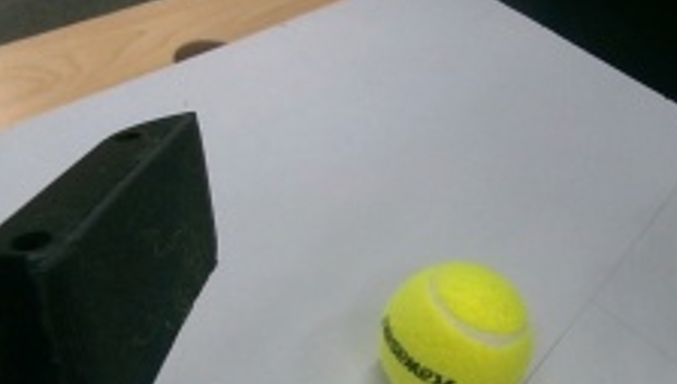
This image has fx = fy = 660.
I'd like the distance from the camera to pixel column 213, row 379. [cm] Roughly is fine.

Approx. 29 cm

Distance of pixel column 424, row 243 from the lens? [cm] Roughly is fine.

Approx. 37 cm

Pixel column 527, row 255 to pixel column 672, row 340, how far? [cm] Roughly is fine.

Approx. 9 cm

From pixel column 40, row 273, how far is pixel column 346, row 155? [cm] Roughly is fine.

Approx. 34 cm

How far is pixel column 213, row 379 away from pixel column 52, row 4? [cm] Roughly is fine.

Approx. 164 cm

What is the distance between the camera and pixel column 52, row 4? [cm] Roughly is fine.

Approx. 171 cm

Work out how far pixel column 672, row 340 is from the camera's viewpoint. [cm] Roughly is fine.

Approx. 34 cm

What's the depth to pixel column 40, row 273? [cm] Roughly is fine.

Approx. 7 cm

